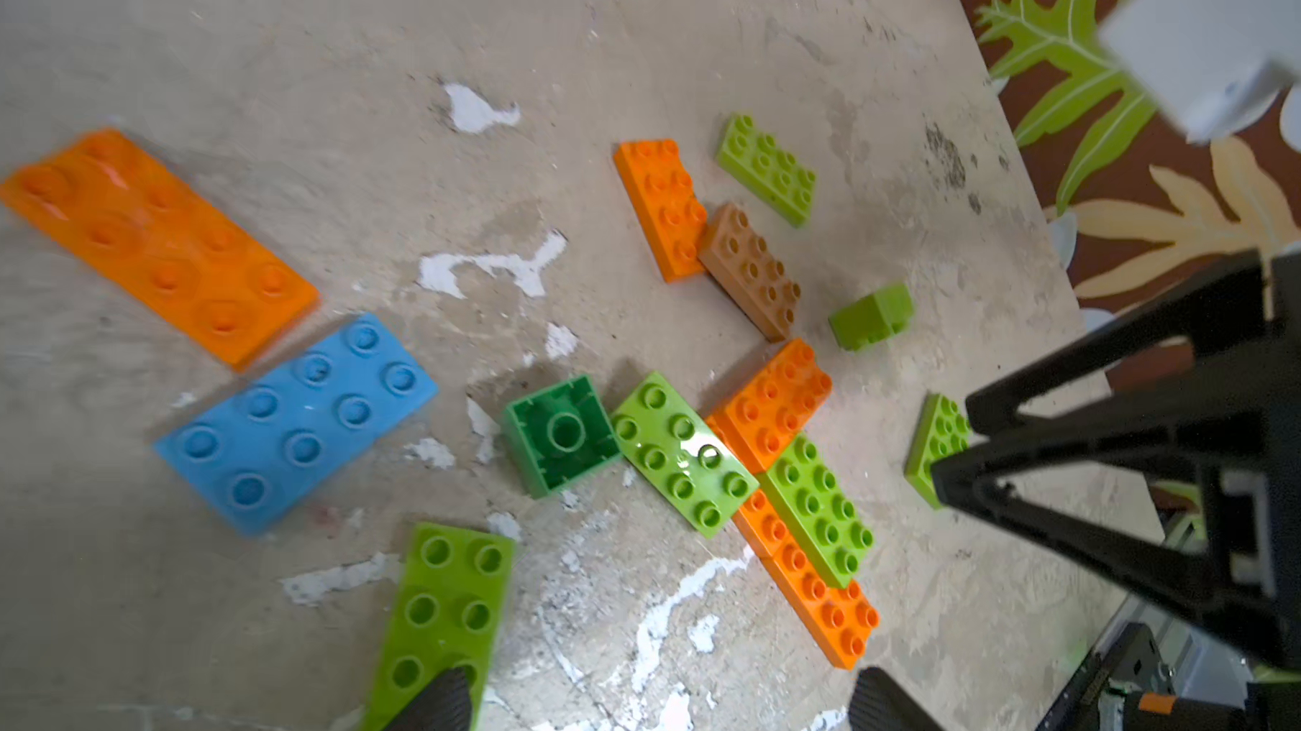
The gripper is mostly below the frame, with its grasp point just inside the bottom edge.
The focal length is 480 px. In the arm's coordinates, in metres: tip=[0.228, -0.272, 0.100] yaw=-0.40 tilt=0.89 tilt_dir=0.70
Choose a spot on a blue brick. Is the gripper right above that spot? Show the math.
Blue brick: at (272, 441)
Where the gripper would land: (542, 648)
Gap right in the image ≈ -0.084 m
Gap up in the image ≈ 0.057 m
Image right, in the arm's axes = (cos(yaw), sin(yaw)) = (cos(-0.40), sin(-0.40)) = (0.921, -0.389)
Image up, in the arm's axes = (-sin(yaw), cos(yaw)) = (0.389, 0.921)
Move = gap right × image right + gap up × image up = -0.084 × (0.921, -0.389) + 0.057 × (0.389, 0.921) = (-0.055, 0.085) m
Goal = tip + move = (0.228, -0.272) + (-0.055, 0.085) = (0.173, -0.187) m
Distance to move = √((-0.055)² + 0.085²) = 0.101 m
Lined up (within 0.02 m)? 0.101 ≥ 0.02, so no
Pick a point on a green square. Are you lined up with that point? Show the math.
Green square: at (669, 444)
Where the gripper would land: (542, 648)
Gap right in the image ≈ 0.041 m
Gap up in the image ≈ 0.070 m
Image right, in the arm's axes = (cos(yaw), sin(yaw)) = (cos(-0.40), sin(-0.40)) = (0.921, -0.389)
Image up, in the arm's axes = (-sin(yaw), cos(yaw)) = (0.389, 0.921)
Move = gap right × image right + gap up × image up = 0.041 × (0.921, -0.389) + 0.070 × (0.389, 0.921) = (0.065, 0.049) m
Goal = tip + move = (0.228, -0.272) + (0.065, 0.049) = (0.293, -0.223) m
Distance to move = √(0.065² + 0.049²) = 0.081 m
Lined up (within 0.02 m)? 0.081 ≥ 0.02, so no
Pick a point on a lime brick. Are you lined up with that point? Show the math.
Lime brick: at (809, 501)
Where the gripper would land: (542, 648)
Gap right in the image ≈ 0.113 m
Gap up in the image ≈ 0.054 m
Image right, in the arm's axes = (cos(yaw), sin(yaw)) = (cos(-0.40), sin(-0.40)) = (0.921, -0.389)
Image up, in the arm's axes = (-sin(yaw), cos(yaw)) = (0.389, 0.921)
Move = gap right × image right + gap up × image up = 0.113 × (0.921, -0.389) + 0.054 × (0.389, 0.921) = (0.125, 0.006) m
Goal = tip + move = (0.228, -0.272) + (0.125, 0.006) = (0.353, -0.266) m
Distance to move = √(0.125² + 0.006²) = 0.125 m
Lined up (within 0.02 m)? 0.125 ≥ 0.02, so no
